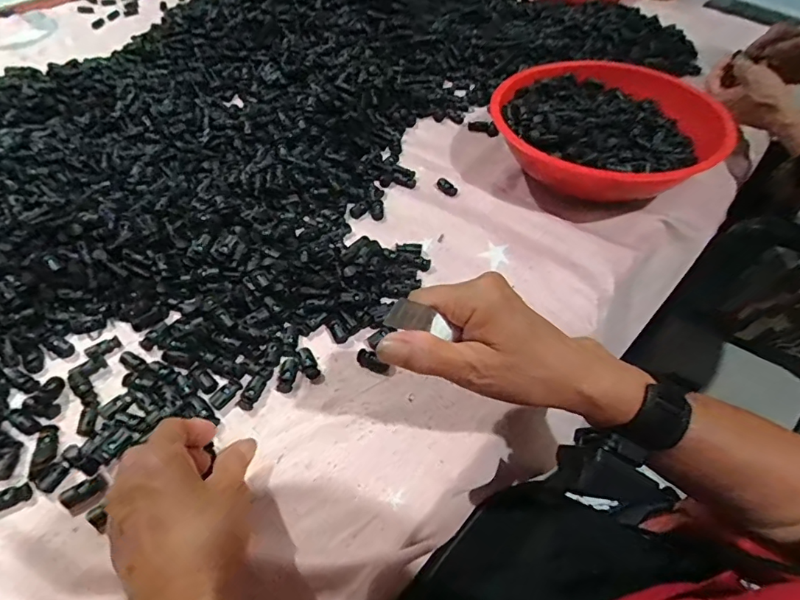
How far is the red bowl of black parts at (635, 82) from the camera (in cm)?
57.8
